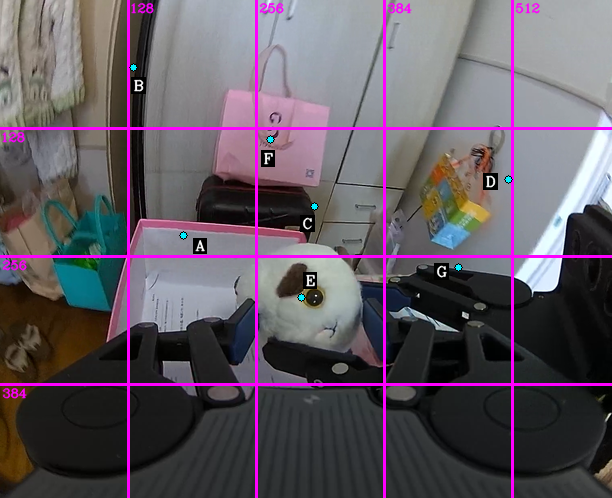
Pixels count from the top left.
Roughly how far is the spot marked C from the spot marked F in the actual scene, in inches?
Estimated: 16.1 inches.
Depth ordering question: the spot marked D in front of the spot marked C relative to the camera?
Yes.
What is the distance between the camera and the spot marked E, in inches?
Maybe 5.4 inches.
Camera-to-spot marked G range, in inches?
37.2 inches from the camera.
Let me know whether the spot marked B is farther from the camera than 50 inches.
No.
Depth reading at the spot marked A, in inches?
Close to 13.4 inches.
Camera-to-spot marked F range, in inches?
Close to 32.4 inches.
